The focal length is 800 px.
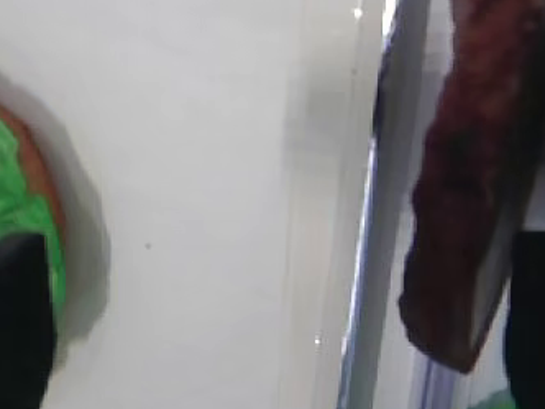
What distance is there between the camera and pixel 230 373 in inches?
9.84

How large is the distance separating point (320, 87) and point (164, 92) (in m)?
0.045

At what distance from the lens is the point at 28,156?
0.227m

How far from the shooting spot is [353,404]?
245mm

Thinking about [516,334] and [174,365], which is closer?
[516,334]

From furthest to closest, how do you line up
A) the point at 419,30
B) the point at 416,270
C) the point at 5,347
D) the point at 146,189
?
the point at 146,189, the point at 419,30, the point at 416,270, the point at 5,347

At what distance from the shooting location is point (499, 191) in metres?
0.128

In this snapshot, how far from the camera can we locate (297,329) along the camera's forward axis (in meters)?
0.242

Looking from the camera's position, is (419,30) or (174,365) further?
(174,365)

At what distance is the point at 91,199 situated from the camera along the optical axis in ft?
0.792

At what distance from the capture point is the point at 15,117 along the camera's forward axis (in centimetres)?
23.5

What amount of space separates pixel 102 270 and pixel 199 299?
0.102 feet

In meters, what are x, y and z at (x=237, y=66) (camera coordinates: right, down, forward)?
(-0.010, -0.038, 0.221)

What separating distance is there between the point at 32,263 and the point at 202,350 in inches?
5.58

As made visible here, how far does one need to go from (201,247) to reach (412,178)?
0.065 meters

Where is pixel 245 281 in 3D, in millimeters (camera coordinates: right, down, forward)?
(-8, 23, 240)

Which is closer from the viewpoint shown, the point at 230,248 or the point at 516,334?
the point at 516,334

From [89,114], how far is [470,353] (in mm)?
135

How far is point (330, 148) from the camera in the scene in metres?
0.223

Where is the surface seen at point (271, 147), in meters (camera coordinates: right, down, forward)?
(0.000, -0.016, 0.226)

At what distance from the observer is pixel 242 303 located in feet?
0.795

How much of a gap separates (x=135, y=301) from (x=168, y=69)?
0.237ft

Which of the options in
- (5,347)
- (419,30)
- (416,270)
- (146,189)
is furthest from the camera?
(146,189)
